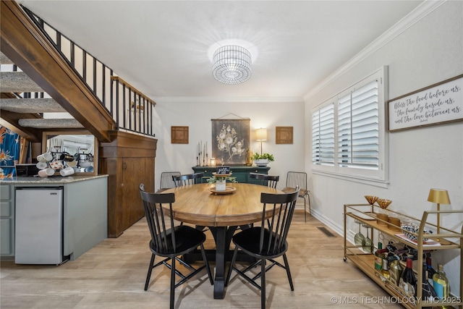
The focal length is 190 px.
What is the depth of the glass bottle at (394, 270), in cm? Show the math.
Endpoints: (394, 255), (398, 285)
Actual size ≈ 25.7 cm
Size in pixels = √((398 − 394)² + (285 − 255)²) = 30 px
Depth = focal length × actual size / size in pixels = 190 × 25.7 / 30 = 162.8 cm
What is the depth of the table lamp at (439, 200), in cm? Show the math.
Endpoints: (428, 193), (439, 232)
Actual size ≈ 30.2 cm
Size in pixels = √((439 − 428)² + (232 − 193)²) = 41 px
Depth = focal length × actual size / size in pixels = 190 × 30.2 / 41 = 140.0 cm
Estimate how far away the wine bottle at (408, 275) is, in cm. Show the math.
Endpoints: (409, 258), (407, 296)
Actual size ≈ 29.7 cm
Size in pixels = √((409 − 407)² + (296 − 258)²) = 38 px
Depth = focal length × actual size / size in pixels = 190 × 29.7 / 38 = 148.5 cm
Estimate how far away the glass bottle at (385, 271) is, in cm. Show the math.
Endpoints: (386, 259), (384, 281)
Actual size ≈ 19.8 cm
Size in pixels = √((386 − 384)² + (281 − 259)²) = 22 px
Depth = focal length × actual size / size in pixels = 190 × 19.8 / 22 = 171.0 cm
